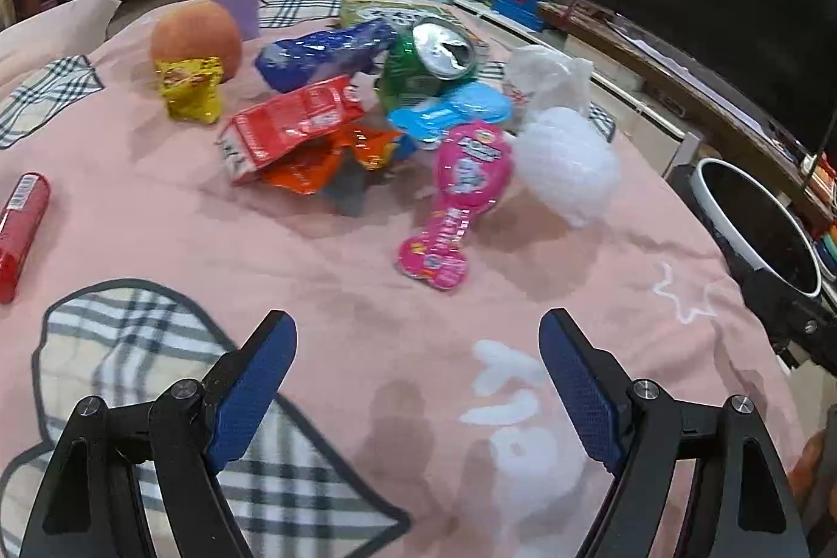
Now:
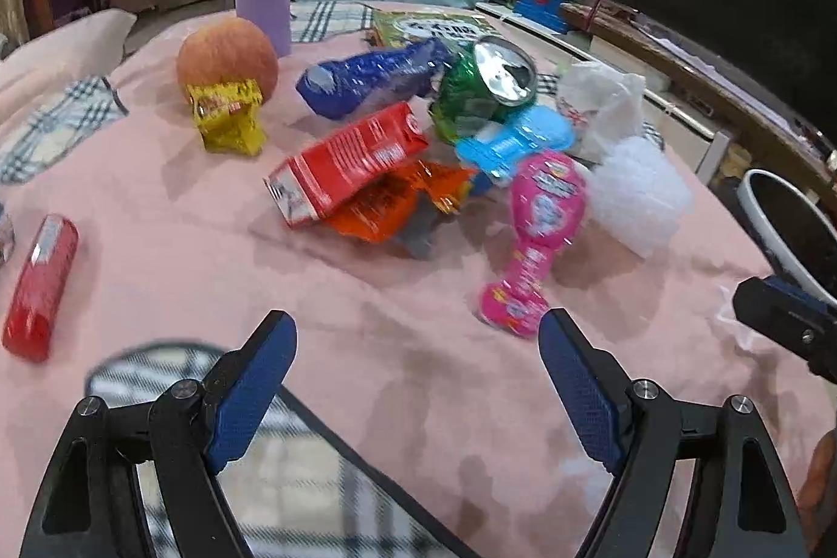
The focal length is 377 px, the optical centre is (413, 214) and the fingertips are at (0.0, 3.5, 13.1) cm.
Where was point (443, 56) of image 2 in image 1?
[385, 34]
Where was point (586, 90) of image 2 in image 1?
[531, 73]
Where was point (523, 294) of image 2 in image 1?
[441, 248]
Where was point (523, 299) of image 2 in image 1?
[440, 253]
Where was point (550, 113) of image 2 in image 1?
[490, 91]
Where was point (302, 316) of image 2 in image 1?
[236, 260]
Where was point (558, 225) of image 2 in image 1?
[480, 186]
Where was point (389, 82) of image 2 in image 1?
[336, 58]
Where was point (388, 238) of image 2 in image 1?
[317, 192]
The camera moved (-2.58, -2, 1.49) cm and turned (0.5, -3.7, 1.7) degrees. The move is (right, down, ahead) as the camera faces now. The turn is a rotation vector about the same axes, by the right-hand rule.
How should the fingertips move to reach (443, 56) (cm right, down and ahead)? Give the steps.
Same point in image 1: (385, 34)
Lens distortion: too large to triangulate
Depth by eye ≈ 22.5 cm
Right of the camera ≈ 1.9 cm
Down from the camera ≈ -10.1 cm
Offset = (right, down, depth) − fingertips = (1.9, -10.1, 22.5) − (0.0, 3.5, 13.1) = (1.9, -13.6, 9.4) cm
Would closing now pinch that exact spot? no
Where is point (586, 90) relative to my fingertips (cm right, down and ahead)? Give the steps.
Same point in image 1: (531, 73)
Lens distortion: too large to triangulate
Depth by eye ≈ 26.3 cm
Right of the camera ≈ 13.7 cm
Down from the camera ≈ -9.8 cm
Offset = (right, down, depth) − fingertips = (13.7, -9.8, 26.3) − (0.0, 3.5, 13.1) = (13.7, -13.3, 13.2) cm
Would closing now pinch that exact spot? no
